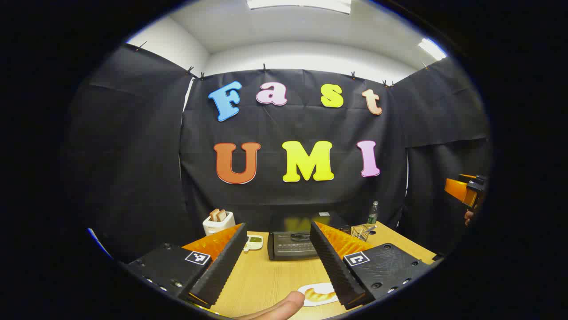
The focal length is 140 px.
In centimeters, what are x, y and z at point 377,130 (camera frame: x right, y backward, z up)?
(70.5, -85.2, 27.4)

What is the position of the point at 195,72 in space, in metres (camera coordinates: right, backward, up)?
(-0.741, -0.796, 0.883)

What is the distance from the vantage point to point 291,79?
0.88 m

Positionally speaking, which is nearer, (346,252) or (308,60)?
(346,252)

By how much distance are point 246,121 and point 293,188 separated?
0.56 metres

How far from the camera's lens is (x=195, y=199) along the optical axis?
799 mm

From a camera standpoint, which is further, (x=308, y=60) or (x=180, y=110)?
(x=308, y=60)

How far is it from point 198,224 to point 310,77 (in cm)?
148.5

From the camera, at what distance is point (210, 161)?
2.713 ft

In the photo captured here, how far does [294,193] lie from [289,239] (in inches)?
16.66

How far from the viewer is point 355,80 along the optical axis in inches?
35.64

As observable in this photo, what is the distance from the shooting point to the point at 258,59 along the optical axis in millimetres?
882

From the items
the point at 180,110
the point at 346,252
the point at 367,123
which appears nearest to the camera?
the point at 346,252

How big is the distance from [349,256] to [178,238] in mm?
1045

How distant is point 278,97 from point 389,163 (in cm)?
97.6

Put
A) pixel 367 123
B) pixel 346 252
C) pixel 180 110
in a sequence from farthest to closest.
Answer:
pixel 367 123 → pixel 180 110 → pixel 346 252

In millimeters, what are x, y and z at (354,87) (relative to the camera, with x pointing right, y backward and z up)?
(596, -902, 709)

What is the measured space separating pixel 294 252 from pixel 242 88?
1.13 m

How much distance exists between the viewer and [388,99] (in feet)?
2.80

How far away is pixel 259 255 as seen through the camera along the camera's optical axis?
0.49m

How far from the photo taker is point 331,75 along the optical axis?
0.90 m

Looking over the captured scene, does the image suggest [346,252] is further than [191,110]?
No

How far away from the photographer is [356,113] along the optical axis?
0.88 m
